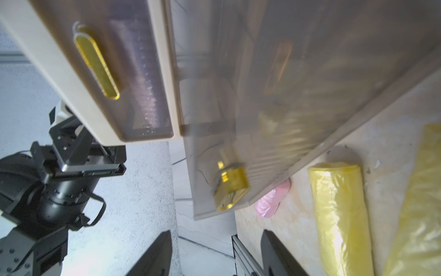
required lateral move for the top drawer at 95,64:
left
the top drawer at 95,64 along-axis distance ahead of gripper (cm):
7.2
